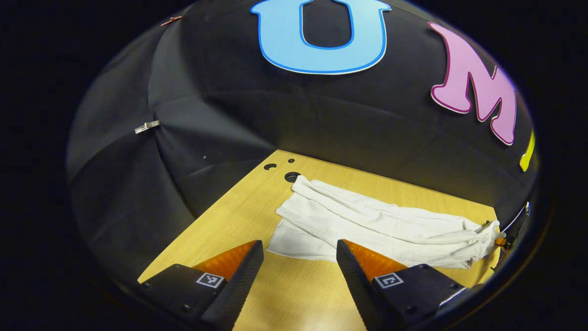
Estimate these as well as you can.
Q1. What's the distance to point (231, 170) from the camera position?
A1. 66.2 centimetres

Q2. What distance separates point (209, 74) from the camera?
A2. 40.2 centimetres

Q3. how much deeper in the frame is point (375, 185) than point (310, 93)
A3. 10.3 centimetres

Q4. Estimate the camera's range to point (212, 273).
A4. 7.1 centimetres

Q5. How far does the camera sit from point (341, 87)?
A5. 30.4 centimetres

